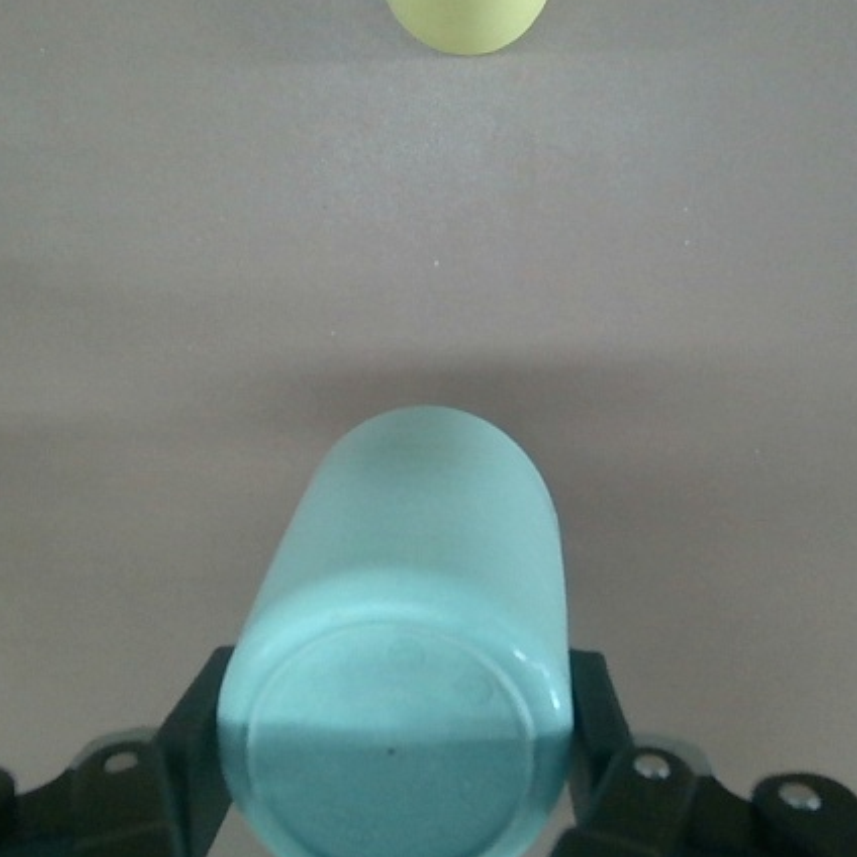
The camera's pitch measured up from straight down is 14°.
